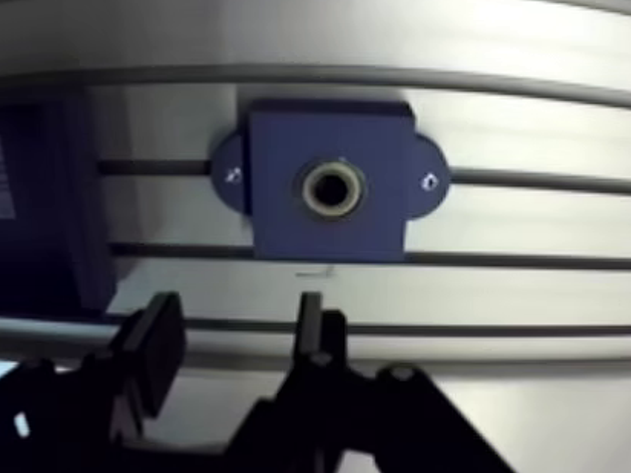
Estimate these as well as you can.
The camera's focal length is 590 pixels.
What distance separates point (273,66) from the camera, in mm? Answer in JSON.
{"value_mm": 276}
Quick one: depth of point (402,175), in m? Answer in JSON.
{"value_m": 0.271}
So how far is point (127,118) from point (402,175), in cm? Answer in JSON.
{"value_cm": 14.1}
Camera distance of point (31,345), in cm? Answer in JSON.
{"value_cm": 35.6}
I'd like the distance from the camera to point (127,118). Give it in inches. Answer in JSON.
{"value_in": 11.3}
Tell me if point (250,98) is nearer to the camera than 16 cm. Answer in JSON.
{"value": false}
